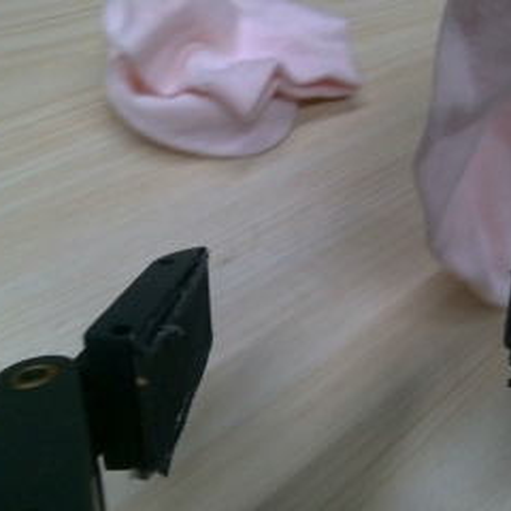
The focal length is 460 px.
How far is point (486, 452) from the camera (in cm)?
12.1
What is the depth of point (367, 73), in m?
0.196
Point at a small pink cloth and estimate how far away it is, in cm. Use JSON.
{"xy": [218, 60], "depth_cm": 15.4}
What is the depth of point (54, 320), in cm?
11.7
